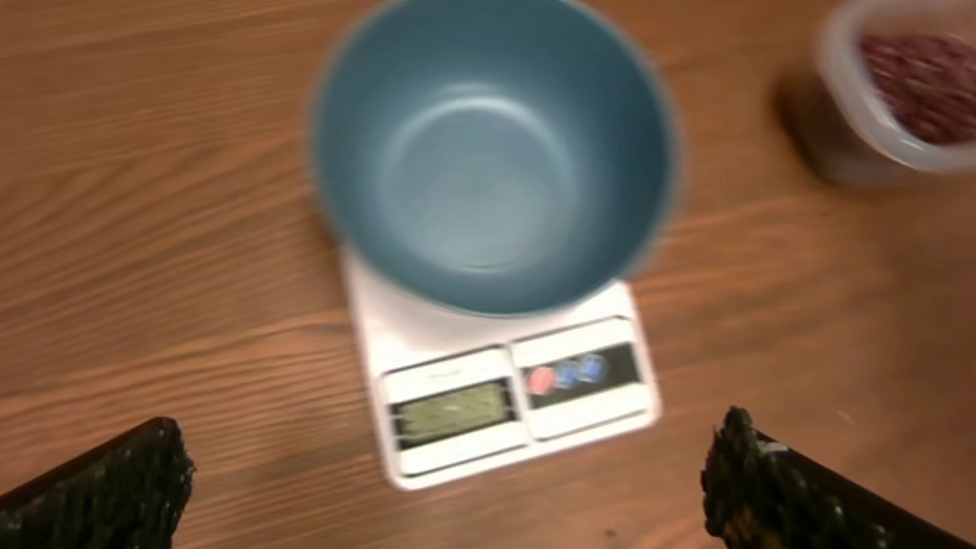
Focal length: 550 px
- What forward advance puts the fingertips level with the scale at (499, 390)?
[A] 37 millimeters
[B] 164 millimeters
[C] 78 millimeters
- [B] 164 millimeters
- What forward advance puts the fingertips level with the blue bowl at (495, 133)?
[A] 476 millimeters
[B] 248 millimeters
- [B] 248 millimeters
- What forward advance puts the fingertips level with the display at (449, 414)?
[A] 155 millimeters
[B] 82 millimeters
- [A] 155 millimeters
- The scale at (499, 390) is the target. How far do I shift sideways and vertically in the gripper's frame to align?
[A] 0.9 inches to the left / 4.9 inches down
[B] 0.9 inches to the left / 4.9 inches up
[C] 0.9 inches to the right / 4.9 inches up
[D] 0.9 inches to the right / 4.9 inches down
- [D] 0.9 inches to the right / 4.9 inches down
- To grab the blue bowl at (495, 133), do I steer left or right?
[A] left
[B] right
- [B] right
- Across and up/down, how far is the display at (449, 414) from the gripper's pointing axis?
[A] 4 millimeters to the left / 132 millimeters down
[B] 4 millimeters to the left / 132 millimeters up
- [A] 4 millimeters to the left / 132 millimeters down
